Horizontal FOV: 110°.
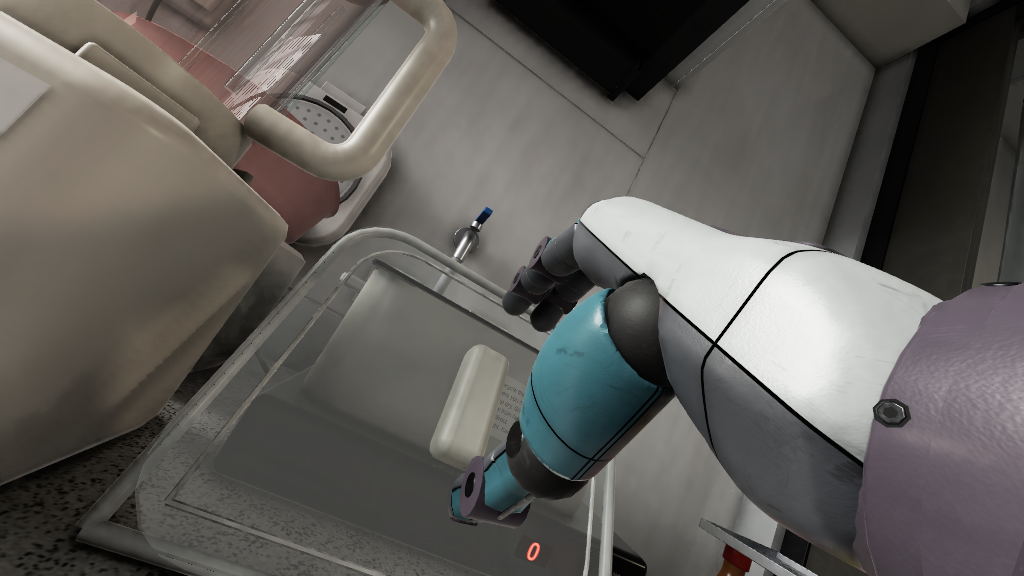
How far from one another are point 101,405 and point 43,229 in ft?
0.35

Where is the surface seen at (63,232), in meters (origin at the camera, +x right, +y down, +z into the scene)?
(-0.149, -0.018, 0.120)

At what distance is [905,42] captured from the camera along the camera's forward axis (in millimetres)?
1035

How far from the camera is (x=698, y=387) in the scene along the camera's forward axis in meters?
0.07

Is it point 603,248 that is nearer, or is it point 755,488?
point 755,488

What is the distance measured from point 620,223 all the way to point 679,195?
2.682 ft

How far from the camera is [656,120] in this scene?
832mm

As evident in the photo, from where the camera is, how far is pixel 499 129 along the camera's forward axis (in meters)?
0.71

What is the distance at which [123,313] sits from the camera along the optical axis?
0.15 m

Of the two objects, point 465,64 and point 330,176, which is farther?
point 465,64

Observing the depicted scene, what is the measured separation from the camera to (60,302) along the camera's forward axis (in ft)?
0.41

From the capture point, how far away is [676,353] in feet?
0.26

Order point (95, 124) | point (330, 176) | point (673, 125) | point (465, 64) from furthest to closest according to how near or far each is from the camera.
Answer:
point (673, 125) → point (465, 64) → point (330, 176) → point (95, 124)

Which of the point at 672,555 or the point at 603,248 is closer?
the point at 603,248

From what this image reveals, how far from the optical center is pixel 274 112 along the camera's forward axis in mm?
209

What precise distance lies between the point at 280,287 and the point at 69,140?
0.34 meters

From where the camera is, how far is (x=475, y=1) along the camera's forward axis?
0.72 metres

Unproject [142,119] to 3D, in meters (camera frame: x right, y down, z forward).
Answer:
(-0.131, -0.060, 0.128)

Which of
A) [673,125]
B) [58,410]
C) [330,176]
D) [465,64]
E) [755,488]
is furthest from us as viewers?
[673,125]

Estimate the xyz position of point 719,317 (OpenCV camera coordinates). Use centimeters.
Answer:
(4.3, 0.6, 7.5)

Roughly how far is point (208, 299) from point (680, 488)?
0.87 meters

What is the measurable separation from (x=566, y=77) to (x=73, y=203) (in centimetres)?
81.3

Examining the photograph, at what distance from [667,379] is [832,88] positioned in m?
1.43
